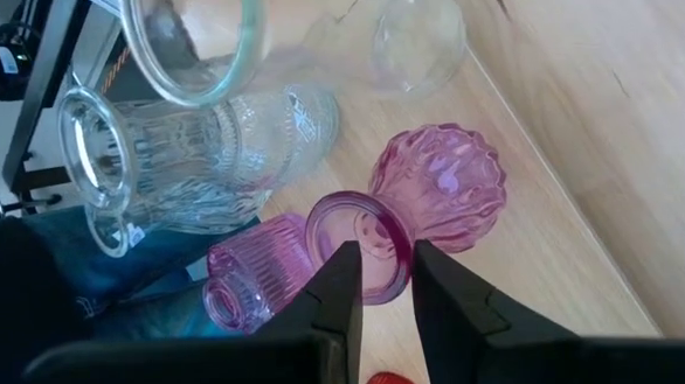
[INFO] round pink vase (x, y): column 441, row 186
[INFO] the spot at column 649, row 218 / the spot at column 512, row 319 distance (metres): 0.198
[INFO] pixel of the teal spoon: Not visible.
